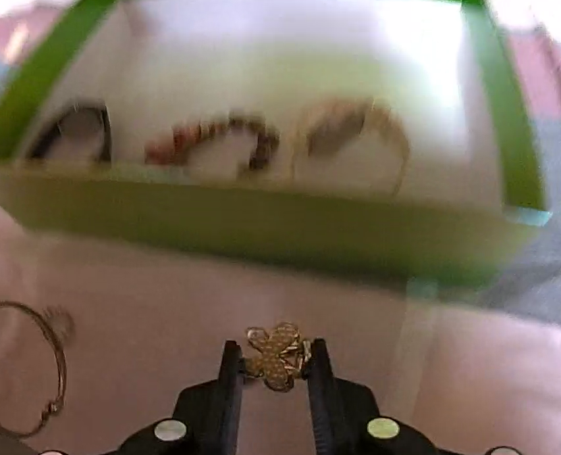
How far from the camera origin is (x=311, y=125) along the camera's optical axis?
7.76 inches

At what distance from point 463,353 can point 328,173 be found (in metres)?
0.118

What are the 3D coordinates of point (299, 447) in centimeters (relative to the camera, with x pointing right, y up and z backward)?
(0.8, -9.6, -15.9)

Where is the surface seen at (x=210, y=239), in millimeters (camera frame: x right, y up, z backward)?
(-33, -6, -187)

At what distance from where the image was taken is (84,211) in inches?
7.15

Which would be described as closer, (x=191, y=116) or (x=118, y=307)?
(x=118, y=307)

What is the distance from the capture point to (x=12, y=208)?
196mm

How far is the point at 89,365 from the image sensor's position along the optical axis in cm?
18.2

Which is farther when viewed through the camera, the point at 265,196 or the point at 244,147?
the point at 244,147

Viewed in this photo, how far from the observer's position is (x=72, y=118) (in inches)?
9.17

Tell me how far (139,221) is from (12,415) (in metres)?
0.134

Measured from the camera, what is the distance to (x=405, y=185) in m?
0.218

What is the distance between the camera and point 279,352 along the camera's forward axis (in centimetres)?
11.9

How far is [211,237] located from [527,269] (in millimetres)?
165

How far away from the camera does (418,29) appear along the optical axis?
27.1 centimetres

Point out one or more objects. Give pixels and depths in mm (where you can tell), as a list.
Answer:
- beaded bracelet (219,130)
- green box (259,222): 164 mm
- gold flower-shaped brooch (276,347): 120 mm
- bangle (56,367)
- black watch (74,130): 242 mm
- pale bracelet (351,128)

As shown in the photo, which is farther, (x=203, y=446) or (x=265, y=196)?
(x=265, y=196)

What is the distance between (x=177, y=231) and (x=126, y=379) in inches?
3.05
